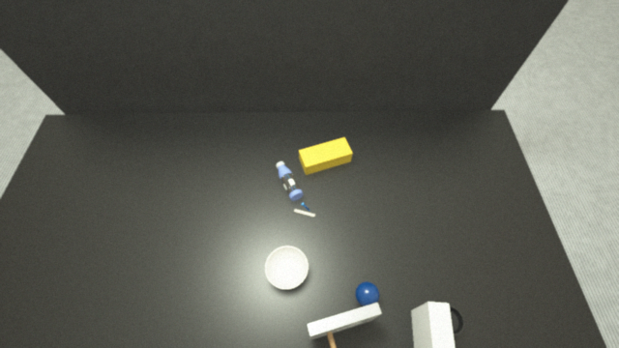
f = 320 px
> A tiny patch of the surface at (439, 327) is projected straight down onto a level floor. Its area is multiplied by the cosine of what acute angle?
roughly 0°
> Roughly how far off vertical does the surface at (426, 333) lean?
roughly 0°
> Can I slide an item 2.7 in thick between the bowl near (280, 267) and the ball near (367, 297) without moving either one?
yep
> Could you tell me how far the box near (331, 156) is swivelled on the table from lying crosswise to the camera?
roughly 19°
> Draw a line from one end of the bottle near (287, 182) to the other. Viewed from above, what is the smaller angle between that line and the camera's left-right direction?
roughly 64°
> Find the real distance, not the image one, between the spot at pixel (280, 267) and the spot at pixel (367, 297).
roughly 10.8 in
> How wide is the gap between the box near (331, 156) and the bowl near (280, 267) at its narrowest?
roughly 11.0 in
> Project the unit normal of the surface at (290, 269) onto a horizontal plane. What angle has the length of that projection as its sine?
roughly 0°
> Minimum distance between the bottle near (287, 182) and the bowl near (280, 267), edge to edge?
roughly 6.6 in
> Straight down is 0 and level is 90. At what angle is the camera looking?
roughly 31°
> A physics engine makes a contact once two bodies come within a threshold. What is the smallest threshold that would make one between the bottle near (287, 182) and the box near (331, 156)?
roughly 1.8 in
